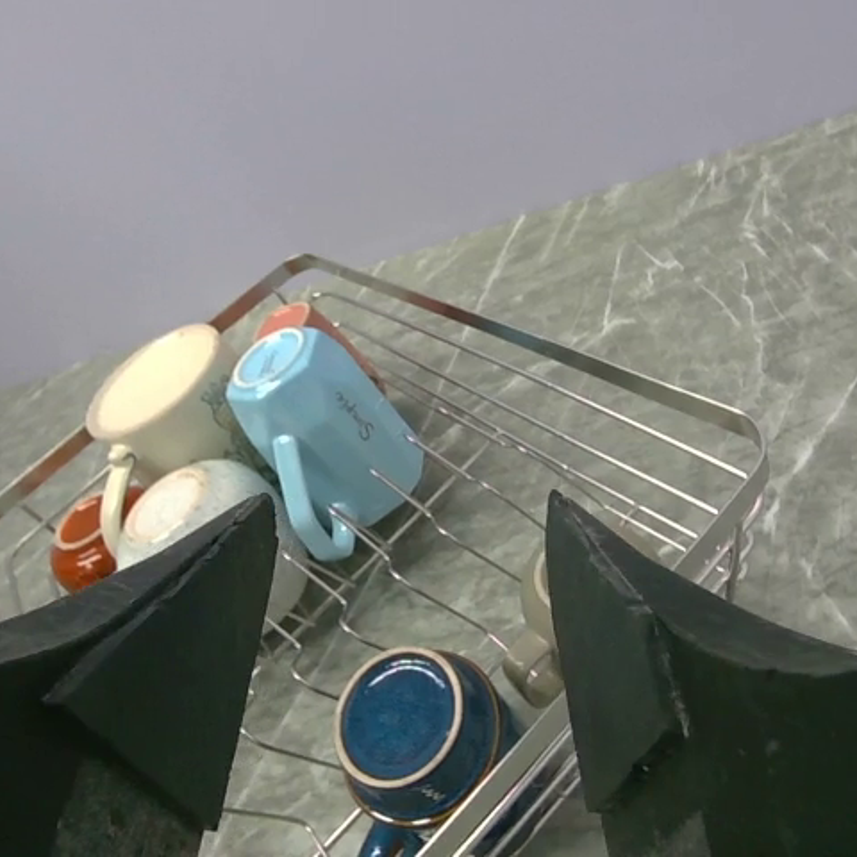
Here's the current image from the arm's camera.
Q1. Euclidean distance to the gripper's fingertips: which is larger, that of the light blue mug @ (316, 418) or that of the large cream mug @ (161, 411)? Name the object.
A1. The large cream mug.

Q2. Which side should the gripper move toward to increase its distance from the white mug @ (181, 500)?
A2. Right.

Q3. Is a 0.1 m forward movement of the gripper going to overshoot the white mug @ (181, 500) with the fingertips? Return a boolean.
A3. False

